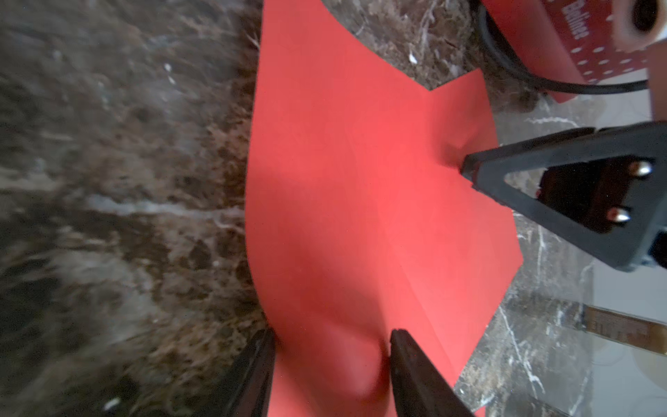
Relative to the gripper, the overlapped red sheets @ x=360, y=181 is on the right.
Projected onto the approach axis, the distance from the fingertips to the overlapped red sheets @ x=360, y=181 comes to 0.05 meters.
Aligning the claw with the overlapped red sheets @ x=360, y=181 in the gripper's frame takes 0.01 meters right and 0.05 meters up.
